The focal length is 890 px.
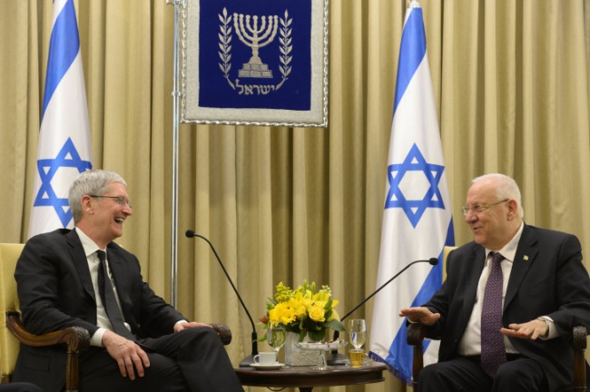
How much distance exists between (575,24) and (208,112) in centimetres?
272

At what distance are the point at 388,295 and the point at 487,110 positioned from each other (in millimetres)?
1543

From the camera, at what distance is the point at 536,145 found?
20.3 ft

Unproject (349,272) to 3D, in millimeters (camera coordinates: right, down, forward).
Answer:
(368, 515, 5992)

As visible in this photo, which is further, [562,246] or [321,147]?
[321,147]

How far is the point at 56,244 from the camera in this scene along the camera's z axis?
13.0 ft

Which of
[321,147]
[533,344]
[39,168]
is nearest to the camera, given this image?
[533,344]

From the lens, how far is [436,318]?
13.5ft

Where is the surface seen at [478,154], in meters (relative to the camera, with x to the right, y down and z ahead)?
(1.27, -0.28, 6.15)

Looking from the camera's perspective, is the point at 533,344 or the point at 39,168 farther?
the point at 39,168

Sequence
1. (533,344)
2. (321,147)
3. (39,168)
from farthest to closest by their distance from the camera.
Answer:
(321,147), (39,168), (533,344)

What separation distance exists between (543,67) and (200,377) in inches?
144

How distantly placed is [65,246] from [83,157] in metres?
1.17

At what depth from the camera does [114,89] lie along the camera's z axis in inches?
214

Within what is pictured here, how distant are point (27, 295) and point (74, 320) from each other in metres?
0.25

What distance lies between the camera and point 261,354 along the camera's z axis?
4.02m

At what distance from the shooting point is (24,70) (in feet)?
17.4

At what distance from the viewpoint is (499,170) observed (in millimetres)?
6160

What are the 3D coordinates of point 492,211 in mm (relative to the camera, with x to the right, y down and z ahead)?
(918, 74, 4152)

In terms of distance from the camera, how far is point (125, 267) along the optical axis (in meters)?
4.23

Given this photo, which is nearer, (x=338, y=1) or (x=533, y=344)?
(x=533, y=344)

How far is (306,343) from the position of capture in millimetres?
3973

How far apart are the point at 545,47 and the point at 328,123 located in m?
1.68
